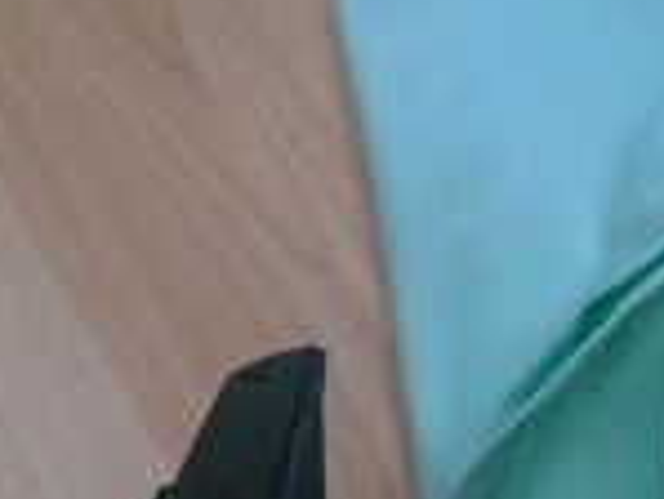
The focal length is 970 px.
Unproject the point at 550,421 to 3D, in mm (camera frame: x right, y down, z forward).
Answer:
(33, 26, 144)

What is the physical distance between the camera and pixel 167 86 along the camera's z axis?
187mm

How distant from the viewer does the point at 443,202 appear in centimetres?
16.7

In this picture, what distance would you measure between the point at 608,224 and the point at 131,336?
3.19 inches

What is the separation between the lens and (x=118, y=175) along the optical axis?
178 mm

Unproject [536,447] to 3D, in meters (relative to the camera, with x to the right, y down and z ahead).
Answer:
(0.031, 0.030, 0.142)

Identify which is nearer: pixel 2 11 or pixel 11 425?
pixel 11 425

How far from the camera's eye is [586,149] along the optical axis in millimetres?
169

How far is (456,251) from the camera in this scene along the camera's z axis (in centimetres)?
16.2

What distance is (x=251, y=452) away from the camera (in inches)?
3.18

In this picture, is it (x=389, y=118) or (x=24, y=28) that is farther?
(x=24, y=28)

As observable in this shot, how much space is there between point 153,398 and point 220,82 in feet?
0.209

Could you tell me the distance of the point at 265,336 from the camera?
6.23 inches

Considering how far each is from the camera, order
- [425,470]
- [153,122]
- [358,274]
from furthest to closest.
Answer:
1. [153,122]
2. [358,274]
3. [425,470]

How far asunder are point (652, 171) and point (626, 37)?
0.030 meters

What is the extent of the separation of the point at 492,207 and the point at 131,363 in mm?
65

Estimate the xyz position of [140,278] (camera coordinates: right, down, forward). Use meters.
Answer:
(-0.032, 0.005, 0.166)

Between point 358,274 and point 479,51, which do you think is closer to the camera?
point 358,274

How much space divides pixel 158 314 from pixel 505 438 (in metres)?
0.061

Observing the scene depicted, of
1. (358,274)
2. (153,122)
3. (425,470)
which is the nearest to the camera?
(425,470)

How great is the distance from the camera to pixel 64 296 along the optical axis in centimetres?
16.6

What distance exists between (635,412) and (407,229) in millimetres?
49

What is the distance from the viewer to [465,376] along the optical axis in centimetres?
15.0
